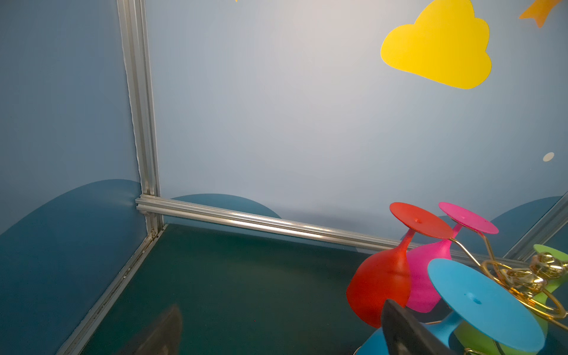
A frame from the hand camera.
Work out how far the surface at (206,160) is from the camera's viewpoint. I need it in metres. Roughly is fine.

0.51

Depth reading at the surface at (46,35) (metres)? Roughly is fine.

0.27

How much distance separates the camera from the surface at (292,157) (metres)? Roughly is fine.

0.51

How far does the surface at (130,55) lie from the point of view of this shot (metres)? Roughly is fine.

0.39

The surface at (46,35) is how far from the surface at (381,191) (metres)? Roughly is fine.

0.69

